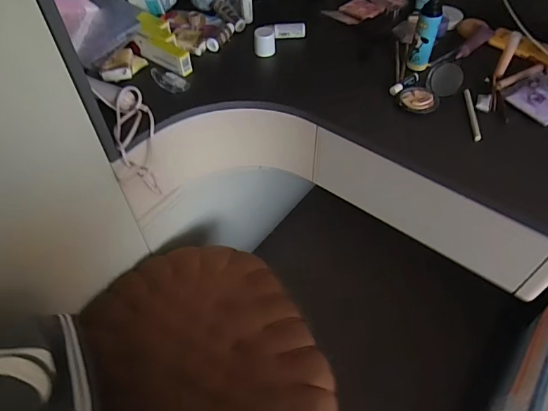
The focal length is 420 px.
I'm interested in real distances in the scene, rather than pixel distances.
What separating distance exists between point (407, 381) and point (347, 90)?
0.917 meters

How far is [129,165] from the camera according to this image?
72.7 centimetres

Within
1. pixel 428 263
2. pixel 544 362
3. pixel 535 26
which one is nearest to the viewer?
pixel 544 362

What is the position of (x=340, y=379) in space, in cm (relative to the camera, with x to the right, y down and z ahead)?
(23.2, 61.0, 147.4)

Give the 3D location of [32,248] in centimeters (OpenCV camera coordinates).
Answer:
(-41.4, 7.4, 72.2)

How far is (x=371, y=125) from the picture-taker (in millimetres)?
889

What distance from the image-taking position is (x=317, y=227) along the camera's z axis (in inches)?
57.57

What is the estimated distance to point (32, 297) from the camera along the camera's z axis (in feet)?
2.362

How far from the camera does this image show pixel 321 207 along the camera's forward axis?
1.442 meters

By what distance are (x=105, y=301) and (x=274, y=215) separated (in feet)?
2.275

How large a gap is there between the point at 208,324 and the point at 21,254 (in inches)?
14.09

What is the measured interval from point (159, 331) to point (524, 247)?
0.662 m

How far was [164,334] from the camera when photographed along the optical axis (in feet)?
2.679

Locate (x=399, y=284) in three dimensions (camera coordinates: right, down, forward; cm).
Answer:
(39.0, 24.7, 131.0)

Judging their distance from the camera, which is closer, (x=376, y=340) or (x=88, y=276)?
(x=88, y=276)

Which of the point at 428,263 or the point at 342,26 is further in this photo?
the point at 428,263

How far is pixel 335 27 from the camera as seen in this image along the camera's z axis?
0.913 metres

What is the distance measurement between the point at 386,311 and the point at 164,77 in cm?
97.3

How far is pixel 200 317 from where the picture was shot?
0.847 metres

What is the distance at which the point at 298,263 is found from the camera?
4.915 ft

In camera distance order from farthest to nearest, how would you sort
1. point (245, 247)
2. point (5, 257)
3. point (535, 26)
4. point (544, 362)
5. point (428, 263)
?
point (245, 247), point (428, 263), point (535, 26), point (544, 362), point (5, 257)

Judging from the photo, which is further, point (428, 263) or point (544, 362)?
point (428, 263)

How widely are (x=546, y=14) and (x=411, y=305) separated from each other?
82.4 centimetres
